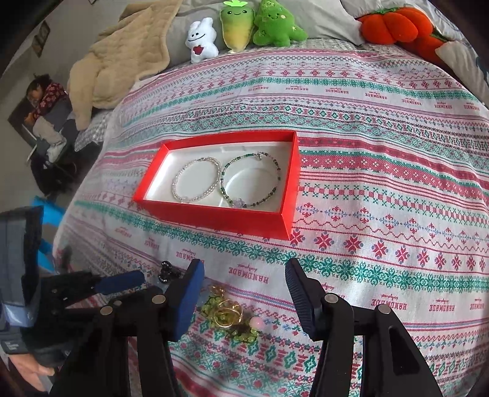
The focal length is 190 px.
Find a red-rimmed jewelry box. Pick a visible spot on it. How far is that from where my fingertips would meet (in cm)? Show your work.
Where the fingertips would meet: pixel (247, 267), depth ≈ 12.9 cm
Red-rimmed jewelry box: pixel (243, 221), depth ≈ 16.0 cm
Forward = object depth - fingertip depth = 16.0 - 12.9 = 3.1 cm
Right of the fingertips ≈ -0.3 cm
Down from the fingertips ≈ -3.2 cm
Total distance = √(forward² + right² + down²) = √(3.1² + (-0.3)² + (-3.2)²) = 4.5 cm
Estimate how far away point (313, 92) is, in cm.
25.1
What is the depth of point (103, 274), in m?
0.227
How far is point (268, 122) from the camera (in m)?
0.236
